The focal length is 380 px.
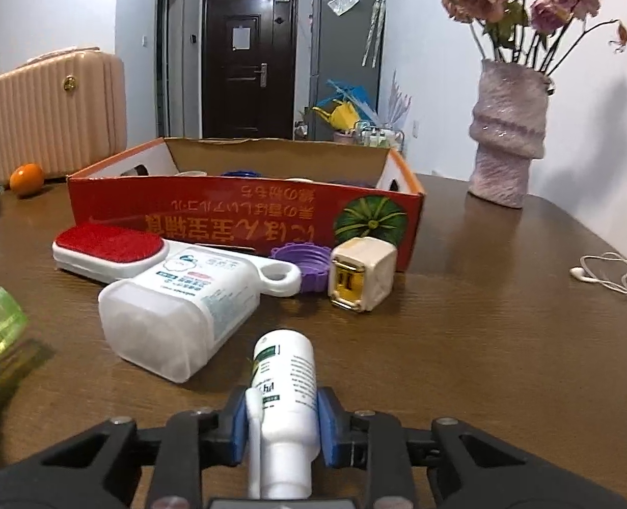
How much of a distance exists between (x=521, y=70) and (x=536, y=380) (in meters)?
0.488

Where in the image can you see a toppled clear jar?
[176, 316]

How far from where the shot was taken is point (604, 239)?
1.746 feet

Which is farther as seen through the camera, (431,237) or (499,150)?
(499,150)

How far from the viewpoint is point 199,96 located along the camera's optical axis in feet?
14.701

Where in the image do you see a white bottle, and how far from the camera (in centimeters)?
(285,397), 13.4 centimeters

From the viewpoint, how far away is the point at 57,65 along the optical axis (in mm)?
479

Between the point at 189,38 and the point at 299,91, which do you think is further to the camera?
the point at 299,91

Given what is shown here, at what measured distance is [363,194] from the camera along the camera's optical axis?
29.7 centimetres

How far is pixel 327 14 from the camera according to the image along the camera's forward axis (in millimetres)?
2636

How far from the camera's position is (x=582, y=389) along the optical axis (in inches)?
7.99

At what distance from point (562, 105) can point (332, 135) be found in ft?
8.033

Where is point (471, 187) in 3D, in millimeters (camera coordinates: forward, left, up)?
(619, -276, 123)

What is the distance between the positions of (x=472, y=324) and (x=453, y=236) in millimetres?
180

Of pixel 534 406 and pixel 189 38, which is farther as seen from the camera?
pixel 189 38

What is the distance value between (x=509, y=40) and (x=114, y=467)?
663mm

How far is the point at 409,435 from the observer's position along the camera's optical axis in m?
0.094

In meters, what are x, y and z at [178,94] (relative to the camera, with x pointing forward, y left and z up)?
(3.797, 1.462, 1.834)

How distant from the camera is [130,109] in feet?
8.938
